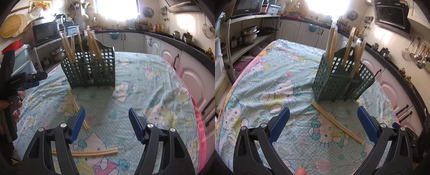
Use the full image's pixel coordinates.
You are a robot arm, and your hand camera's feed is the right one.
(1) Compute the depth of the dark green slotted utensil caddy at [336, 80] in camera coordinates.
A) 786mm B) 386mm C) 1602mm D) 189mm
Solution: D
(2) Compute the depth of the point at [358, 128] in camera coordinates.
A) 379mm B) 214mm
Solution: B
(3) Compute the depth of the light green cartoon-print cloth at [275, 83] in camera coordinates.
A) 105mm B) 48mm C) 226mm
Solution: C
